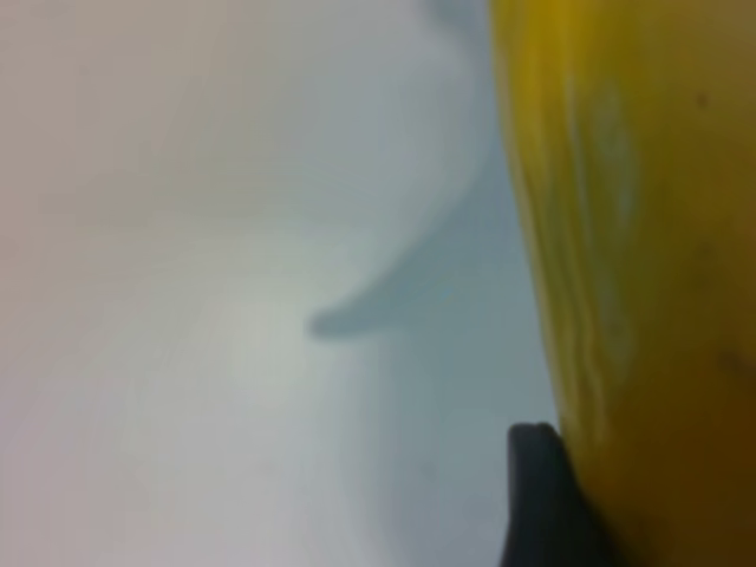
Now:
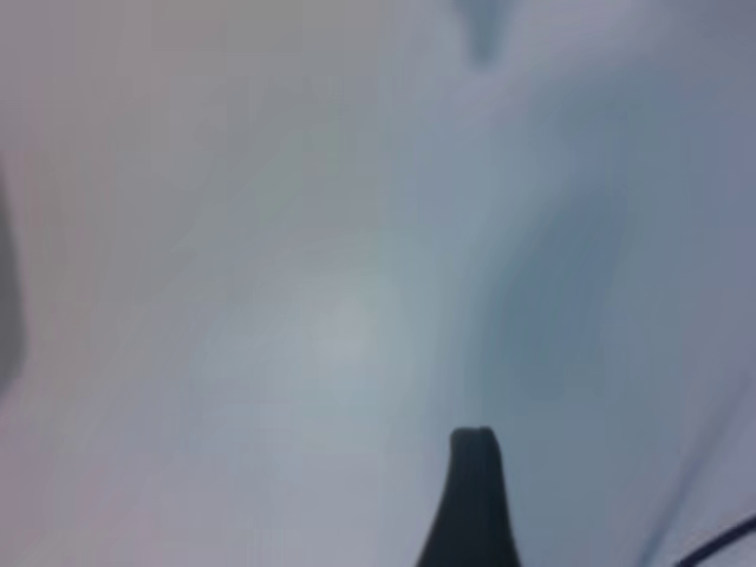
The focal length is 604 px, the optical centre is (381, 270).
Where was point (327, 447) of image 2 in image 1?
[229, 366]
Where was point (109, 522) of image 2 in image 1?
out of view
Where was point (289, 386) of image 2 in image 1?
[183, 302]
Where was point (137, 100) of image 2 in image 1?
out of view
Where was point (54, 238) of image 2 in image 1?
out of view
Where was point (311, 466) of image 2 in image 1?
[211, 388]
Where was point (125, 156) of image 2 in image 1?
out of view
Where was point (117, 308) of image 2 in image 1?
out of view
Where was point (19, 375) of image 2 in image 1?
out of view
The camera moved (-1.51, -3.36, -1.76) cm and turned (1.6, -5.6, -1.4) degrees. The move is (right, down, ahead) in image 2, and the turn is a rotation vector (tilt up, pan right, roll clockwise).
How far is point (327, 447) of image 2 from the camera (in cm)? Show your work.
In image 1: (229, 366)
Lens distortion: small
With the camera's turn undone = (229, 366) rotated by (-1.6, 5.6, 1.4) degrees = (287, 378)
Disparity in y = 378 - 447 = -69 px
Pixels from centre = 378 - 270 = 108 px
Depth = (focal length * move down - pixels from centre * move ahead) / disparity = (604 * (-3.36) - 108 * (-1.76)) / (-69) = (-2029.44 - (-190.08)) / (-69) = -1839.36 / (-69) = 26.7 cm
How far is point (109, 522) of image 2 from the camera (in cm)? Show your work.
In image 1: out of view, so can't triangulate
Depth ≈ 29.4 cm
